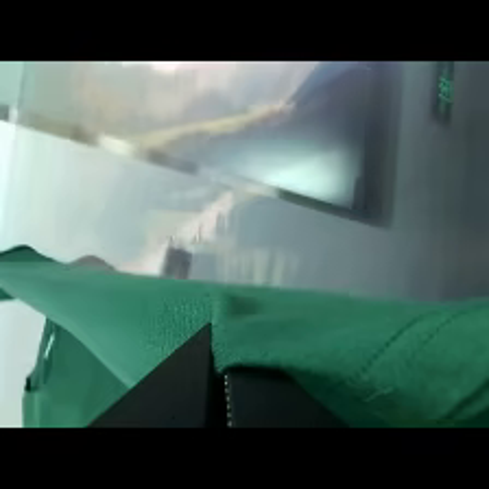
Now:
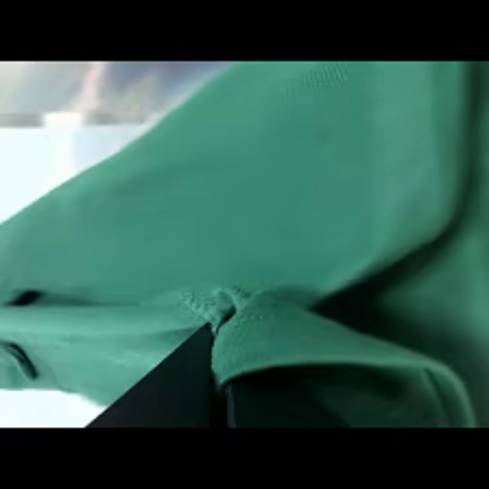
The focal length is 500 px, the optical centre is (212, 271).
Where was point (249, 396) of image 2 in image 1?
on the gripper
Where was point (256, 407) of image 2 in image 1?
on the gripper
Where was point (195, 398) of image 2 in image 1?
on the gripper
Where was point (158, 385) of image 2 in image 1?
on the gripper
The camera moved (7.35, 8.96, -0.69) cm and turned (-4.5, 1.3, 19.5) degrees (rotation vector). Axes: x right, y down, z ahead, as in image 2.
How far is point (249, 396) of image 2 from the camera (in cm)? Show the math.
Match in image 1: it moves with the camera, so can't triangulate
Estimated depth ≈ 13.5 cm
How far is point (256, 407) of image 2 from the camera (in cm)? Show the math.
Match in image 1: it moves with the camera, so can't triangulate
Estimated depth ≈ 12.9 cm
